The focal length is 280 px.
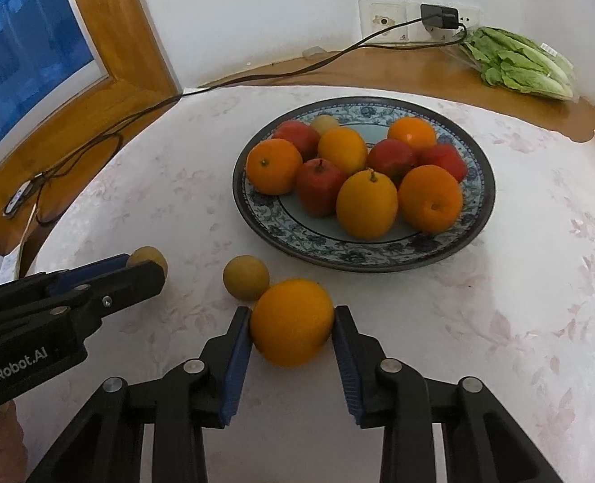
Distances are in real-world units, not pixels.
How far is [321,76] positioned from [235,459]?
399 mm

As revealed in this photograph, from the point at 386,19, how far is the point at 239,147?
1.251 feet

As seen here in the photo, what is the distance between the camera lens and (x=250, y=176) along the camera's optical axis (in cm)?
16.5

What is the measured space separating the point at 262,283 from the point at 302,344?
0.138 feet

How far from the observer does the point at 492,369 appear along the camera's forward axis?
0.324 ft

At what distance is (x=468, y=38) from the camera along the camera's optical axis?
26.8 centimetres

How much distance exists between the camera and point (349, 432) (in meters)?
0.099

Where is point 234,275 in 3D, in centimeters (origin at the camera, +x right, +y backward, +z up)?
(-3.2, -13.5, -1.7)

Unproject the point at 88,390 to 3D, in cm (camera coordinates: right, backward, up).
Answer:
(-13.5, -12.1, -9.6)

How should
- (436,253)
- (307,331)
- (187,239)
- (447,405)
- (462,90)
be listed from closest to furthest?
(447,405), (307,331), (436,253), (187,239), (462,90)

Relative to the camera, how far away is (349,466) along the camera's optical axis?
8.9 centimetres

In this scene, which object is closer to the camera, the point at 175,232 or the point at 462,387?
the point at 462,387

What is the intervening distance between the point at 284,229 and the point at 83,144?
0.480 meters

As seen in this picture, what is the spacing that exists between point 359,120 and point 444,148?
0.316 feet

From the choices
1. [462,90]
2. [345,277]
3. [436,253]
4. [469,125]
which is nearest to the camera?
[436,253]

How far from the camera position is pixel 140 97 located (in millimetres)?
366

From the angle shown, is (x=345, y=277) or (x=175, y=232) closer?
(x=345, y=277)

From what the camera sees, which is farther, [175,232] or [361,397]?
[175,232]

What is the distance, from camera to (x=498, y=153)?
0.587ft

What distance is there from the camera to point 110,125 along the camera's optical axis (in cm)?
37.8

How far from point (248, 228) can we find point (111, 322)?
115 millimetres

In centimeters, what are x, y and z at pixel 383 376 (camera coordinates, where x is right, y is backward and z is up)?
(2.6, -7.2, -4.0)

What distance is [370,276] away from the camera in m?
0.141
